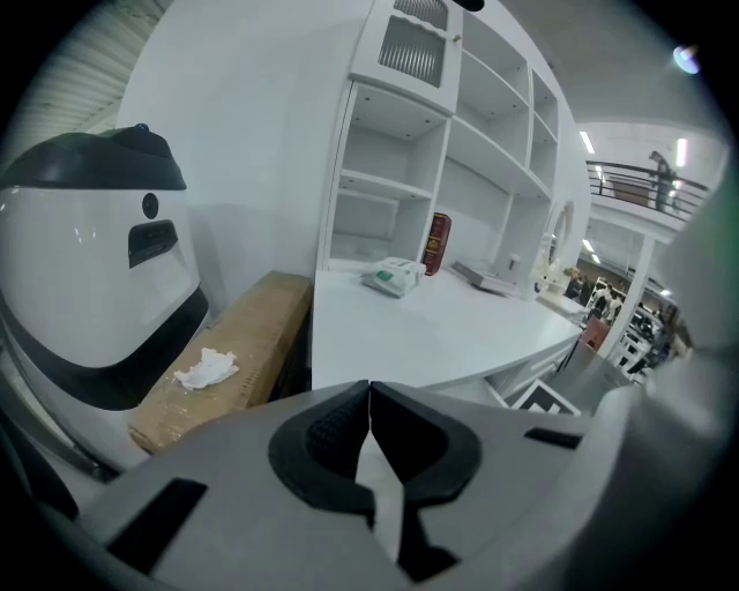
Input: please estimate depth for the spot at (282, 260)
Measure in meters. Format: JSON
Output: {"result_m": 0.662}
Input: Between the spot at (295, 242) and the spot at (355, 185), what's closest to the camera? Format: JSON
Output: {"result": "spot at (355, 185)"}
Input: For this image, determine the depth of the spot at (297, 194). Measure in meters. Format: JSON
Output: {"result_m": 0.568}
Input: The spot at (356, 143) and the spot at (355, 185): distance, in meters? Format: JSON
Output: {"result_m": 0.223}
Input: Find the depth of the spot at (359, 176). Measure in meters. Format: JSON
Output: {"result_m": 0.378}
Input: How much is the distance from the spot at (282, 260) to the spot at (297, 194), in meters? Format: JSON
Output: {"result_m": 0.264}
